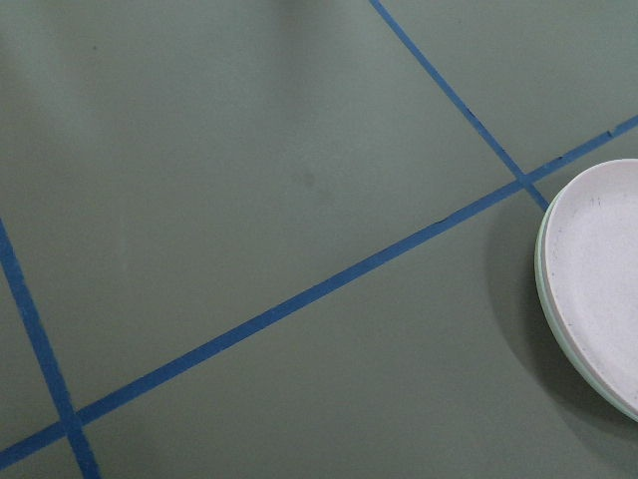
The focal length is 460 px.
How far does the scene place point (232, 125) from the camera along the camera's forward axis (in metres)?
0.39

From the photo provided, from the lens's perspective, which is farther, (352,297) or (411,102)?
(411,102)

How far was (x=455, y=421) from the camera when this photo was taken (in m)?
0.32

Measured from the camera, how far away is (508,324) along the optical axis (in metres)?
0.35

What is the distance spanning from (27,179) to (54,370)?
144 mm

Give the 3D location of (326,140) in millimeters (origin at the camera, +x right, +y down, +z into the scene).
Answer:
(6, -87, 398)

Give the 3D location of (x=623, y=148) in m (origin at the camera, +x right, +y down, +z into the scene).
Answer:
(0.298, -0.092, 0.453)

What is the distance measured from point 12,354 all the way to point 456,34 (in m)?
0.48

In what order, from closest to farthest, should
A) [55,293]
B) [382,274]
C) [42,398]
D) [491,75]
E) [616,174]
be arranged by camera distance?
[42,398], [55,293], [382,274], [616,174], [491,75]

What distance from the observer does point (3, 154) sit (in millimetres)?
343

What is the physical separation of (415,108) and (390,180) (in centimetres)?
8.6

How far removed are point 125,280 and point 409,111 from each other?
0.927 ft

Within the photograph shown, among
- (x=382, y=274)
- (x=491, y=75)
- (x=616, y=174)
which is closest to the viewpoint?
(x=382, y=274)

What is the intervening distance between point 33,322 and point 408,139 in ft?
1.05

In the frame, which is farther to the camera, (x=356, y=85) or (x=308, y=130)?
(x=356, y=85)

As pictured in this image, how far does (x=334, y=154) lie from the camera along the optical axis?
1.289 ft

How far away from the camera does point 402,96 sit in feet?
1.42

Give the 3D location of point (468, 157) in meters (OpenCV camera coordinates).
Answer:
(0.133, -0.076, 0.416)

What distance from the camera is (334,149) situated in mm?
395

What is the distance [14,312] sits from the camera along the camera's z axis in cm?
30.0

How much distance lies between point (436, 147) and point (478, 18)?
0.19 metres

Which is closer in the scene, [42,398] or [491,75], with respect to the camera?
[42,398]

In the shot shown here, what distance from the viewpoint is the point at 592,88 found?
48.1 centimetres
